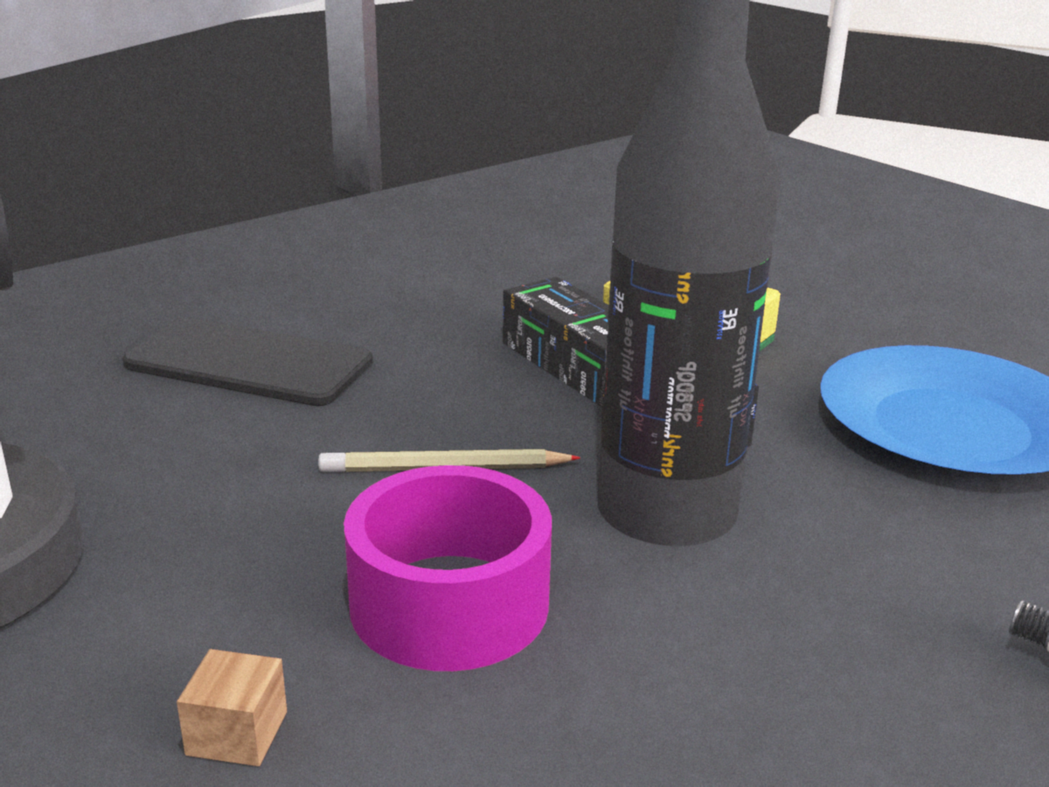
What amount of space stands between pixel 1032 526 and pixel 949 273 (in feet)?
1.208

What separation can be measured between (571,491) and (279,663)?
0.718ft

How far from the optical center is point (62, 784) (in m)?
0.445

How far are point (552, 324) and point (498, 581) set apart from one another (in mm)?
283

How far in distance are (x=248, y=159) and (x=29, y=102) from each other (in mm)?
1013

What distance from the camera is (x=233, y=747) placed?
451mm

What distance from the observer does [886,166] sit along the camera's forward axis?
3.913 ft

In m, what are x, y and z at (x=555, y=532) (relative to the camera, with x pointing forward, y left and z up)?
(0.601, -0.016, -0.072)

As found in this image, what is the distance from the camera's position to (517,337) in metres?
0.782

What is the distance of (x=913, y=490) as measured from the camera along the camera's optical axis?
644mm

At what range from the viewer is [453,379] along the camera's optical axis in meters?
0.752

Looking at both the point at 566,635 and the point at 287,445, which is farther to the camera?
the point at 287,445

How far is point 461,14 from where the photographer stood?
530.1cm

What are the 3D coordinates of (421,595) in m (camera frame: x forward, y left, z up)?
(0.487, 0.043, -0.085)

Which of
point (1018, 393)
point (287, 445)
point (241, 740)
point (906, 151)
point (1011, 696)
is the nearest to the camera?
point (241, 740)

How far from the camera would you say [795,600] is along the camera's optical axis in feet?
1.820

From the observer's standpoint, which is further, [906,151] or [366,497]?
[906,151]

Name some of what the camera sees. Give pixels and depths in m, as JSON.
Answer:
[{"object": "plate", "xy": [944, 407], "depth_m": 0.723}, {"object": "phone", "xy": [250, 360], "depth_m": 0.751}]
